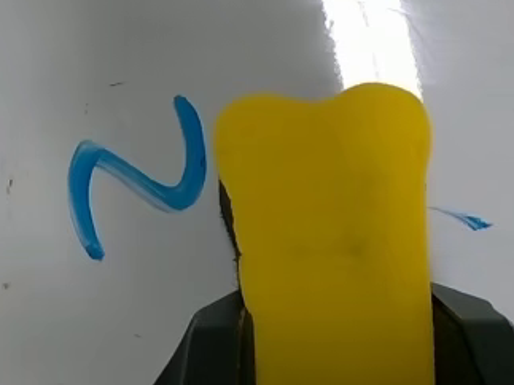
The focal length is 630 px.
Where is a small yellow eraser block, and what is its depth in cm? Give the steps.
Pixel: (323, 177)
Endpoints: (254, 326), (430, 316)
Apparent size = √((430 − 254)² + (326 − 316)²) = 176 px
Real size ≈ 2.3 cm
Depth = focal length × real size / apparent size = 630 × 2.3 / 176 = 8.2 cm
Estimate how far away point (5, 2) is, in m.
0.130
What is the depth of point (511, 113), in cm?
12.5
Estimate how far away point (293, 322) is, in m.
0.083
